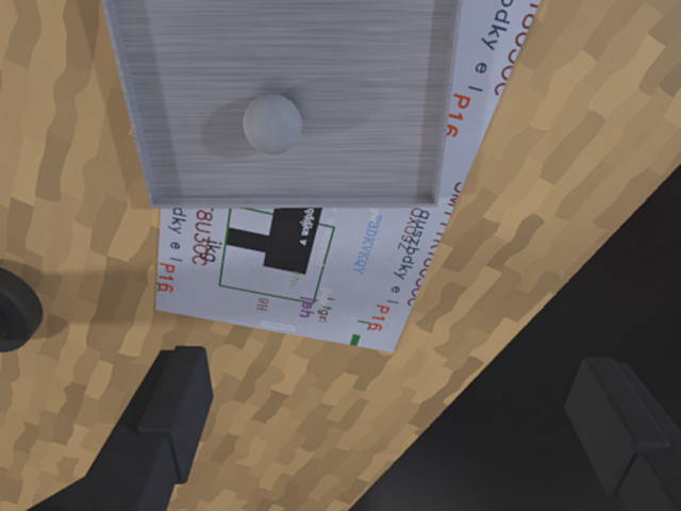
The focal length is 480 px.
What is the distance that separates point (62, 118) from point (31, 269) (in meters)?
0.149

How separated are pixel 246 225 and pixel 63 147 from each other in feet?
0.481

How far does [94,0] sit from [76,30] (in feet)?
0.079

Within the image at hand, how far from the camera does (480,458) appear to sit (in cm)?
196.5

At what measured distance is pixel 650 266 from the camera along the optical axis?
146.0cm

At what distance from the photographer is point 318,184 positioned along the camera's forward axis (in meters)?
0.373

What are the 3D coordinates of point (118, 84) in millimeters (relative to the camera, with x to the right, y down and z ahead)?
(-156, -120, 337)

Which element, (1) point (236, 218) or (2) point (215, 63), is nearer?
(2) point (215, 63)

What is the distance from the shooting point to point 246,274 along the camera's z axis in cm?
42.2

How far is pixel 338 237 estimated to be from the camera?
40.3 centimetres

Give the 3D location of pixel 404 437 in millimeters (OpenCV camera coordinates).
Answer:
(73, 207, 548)

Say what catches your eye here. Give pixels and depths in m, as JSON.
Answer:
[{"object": "tray", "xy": [303, 54], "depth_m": 0.322}, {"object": "ball", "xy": [272, 124], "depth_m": 0.308}]

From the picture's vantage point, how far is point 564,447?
1932 mm

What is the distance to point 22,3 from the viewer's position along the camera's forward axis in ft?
1.015

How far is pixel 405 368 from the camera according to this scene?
48.9cm

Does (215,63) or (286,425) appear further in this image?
(286,425)

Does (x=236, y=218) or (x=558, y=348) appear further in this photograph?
(x=558, y=348)

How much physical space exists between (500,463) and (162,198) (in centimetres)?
201.3
